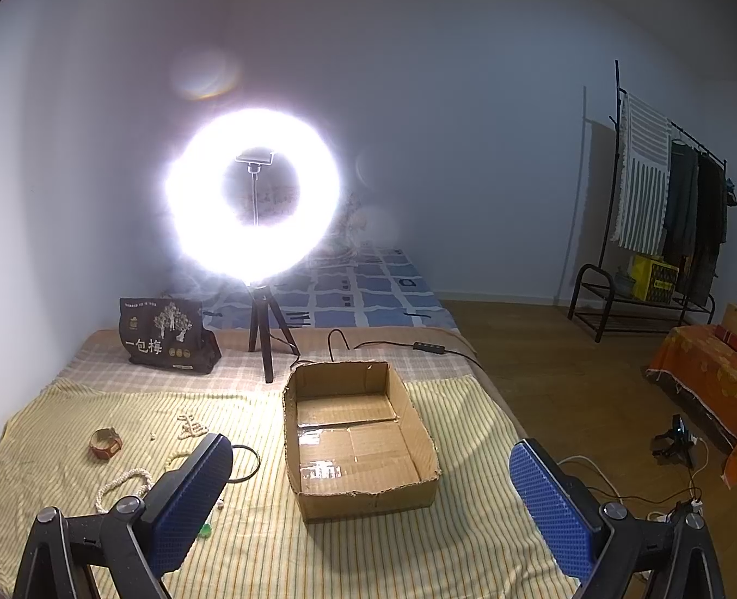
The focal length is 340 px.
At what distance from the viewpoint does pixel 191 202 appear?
50.3cm

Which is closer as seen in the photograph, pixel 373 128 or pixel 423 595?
pixel 423 595

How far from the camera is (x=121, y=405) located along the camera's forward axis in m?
0.467

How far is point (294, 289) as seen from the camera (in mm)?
1130

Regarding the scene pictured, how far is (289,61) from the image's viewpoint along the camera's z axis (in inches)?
56.62

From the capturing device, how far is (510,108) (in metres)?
1.620

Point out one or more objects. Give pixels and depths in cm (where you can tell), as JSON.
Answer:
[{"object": "clothes rack", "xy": [659, 214]}, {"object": "empty cardboard box", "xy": [358, 439], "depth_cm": 45.5}, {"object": "bangle", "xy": [245, 459]}, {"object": "orange-covered stand", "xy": [719, 379]}]

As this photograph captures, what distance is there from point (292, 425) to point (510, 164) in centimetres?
190.4

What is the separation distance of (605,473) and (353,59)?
6.973ft

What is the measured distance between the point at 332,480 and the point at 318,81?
1.818 meters

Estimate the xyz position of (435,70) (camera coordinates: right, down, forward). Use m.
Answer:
(0.364, -1.295, 1.527)

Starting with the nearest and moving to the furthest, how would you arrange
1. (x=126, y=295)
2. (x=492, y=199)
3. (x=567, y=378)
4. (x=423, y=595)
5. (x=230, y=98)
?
(x=423, y=595) < (x=126, y=295) < (x=567, y=378) < (x=230, y=98) < (x=492, y=199)

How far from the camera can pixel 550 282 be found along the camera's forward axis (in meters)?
2.048

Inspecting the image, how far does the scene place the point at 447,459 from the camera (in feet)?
1.383

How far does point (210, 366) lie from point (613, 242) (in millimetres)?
2040

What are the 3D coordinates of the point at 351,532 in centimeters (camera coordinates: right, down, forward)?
(-2.0, 26.0, 31.0)

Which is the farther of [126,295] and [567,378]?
[567,378]

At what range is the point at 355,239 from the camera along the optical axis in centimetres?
136.1
